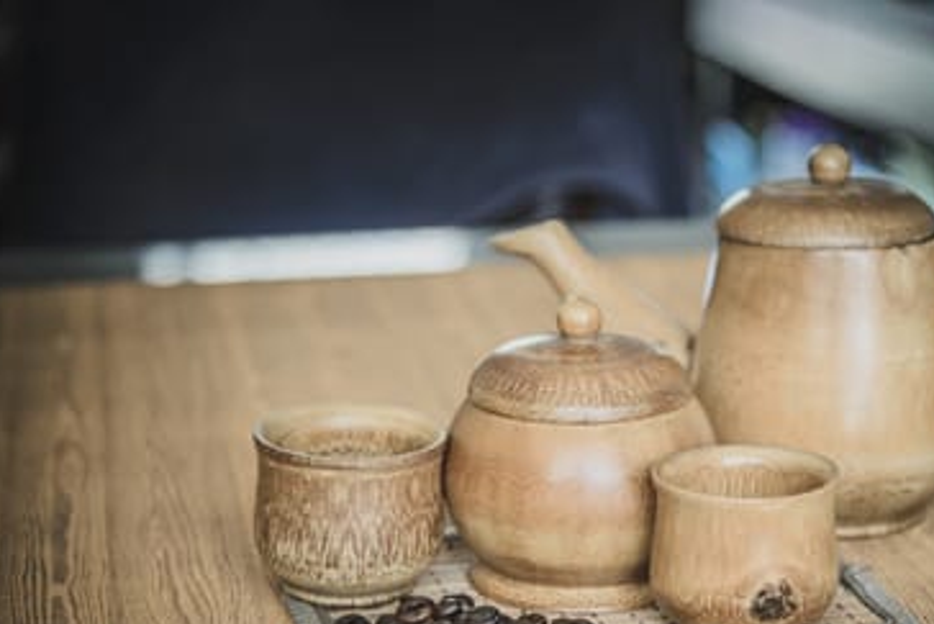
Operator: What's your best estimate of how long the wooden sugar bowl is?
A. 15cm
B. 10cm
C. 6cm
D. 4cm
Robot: B. 10cm
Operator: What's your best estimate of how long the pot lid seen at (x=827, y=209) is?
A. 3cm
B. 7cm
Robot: B. 7cm
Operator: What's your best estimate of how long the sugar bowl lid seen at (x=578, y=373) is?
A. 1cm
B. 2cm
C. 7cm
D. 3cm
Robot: C. 7cm
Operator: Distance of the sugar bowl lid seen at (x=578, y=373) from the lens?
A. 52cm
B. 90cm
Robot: B. 90cm
